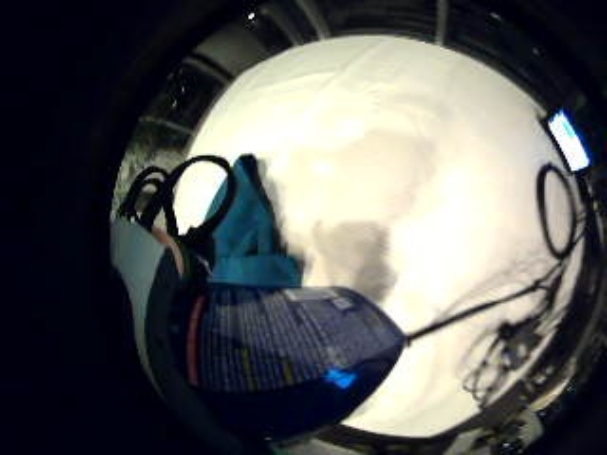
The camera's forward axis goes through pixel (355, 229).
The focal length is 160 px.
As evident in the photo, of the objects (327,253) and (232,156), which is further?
(232,156)

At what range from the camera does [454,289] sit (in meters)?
0.142

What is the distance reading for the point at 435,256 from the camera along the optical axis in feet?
0.490

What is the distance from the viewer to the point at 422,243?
0.153 metres

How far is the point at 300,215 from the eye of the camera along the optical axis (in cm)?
18.2

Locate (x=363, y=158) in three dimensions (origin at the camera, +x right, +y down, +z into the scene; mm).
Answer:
(8, -83, 169)

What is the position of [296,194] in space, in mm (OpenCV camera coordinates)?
(-75, -44, 185)

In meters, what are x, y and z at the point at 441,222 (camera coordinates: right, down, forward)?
(0.091, -0.007, 0.150)

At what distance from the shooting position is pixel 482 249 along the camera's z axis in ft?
0.452

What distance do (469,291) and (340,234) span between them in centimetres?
16.5

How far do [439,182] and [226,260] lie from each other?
0.309 m

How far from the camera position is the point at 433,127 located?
15.4 cm

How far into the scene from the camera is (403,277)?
0.155 m

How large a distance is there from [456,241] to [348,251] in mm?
120

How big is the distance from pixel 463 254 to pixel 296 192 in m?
0.212

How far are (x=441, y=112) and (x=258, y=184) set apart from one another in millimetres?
272

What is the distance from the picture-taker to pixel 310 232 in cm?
17.9

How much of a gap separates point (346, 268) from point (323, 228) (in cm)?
5.2

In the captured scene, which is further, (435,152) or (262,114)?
(262,114)

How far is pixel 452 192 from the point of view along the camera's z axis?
148mm

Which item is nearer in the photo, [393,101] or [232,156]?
[393,101]
